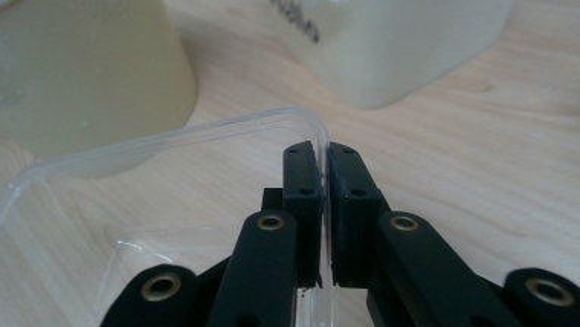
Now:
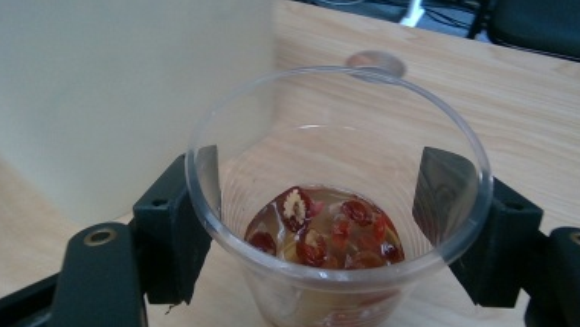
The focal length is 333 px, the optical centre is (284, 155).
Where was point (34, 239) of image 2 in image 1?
[333, 119]
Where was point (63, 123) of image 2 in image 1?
[403, 16]
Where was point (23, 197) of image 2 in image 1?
[310, 93]
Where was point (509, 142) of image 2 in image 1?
out of view
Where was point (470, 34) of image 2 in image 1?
out of view
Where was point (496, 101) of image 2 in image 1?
out of view
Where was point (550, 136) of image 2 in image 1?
out of view
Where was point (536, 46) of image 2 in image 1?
out of view
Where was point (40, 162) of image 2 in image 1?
[374, 51]
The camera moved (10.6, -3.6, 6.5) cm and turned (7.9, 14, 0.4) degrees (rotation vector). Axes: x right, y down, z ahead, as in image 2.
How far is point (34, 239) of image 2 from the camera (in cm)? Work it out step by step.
Match in image 1: (333, 119)
Lens distortion: small
Without the rotation = (333, 119) rotated by (-7.9, -14, -0.4) degrees = (251, 165)
Shift in x = 251 − 34 = 217 px
Pixels from centre = 251 − 284 = -33 px
Depth = (focal length × move right − pixels from centre × move ahead) / shift = (333 × 10.6 − (-33) × 6.5) / 217 = (3529.8 − (-214.5)) / 217 = 3744.3 / 217 = 17.3 cm
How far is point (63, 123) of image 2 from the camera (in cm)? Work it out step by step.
Match in image 1: (403, 16)
Lens distortion: small
Without the rotation = (403, 16) rotated by (-7.9, -14, -0.4) degrees = (313, 73)
Shift in x = 313 − 63 = 250 px
Pixels from centre = 313 − 284 = 29 px
Depth = (focal length × move right − pixels from centre × move ahead) / shift = (333 × 10.6 − 29 × 6.5) / 250 = (3529.8 − 188.5) / 250 = 3341.3 / 250 = 13.4 cm
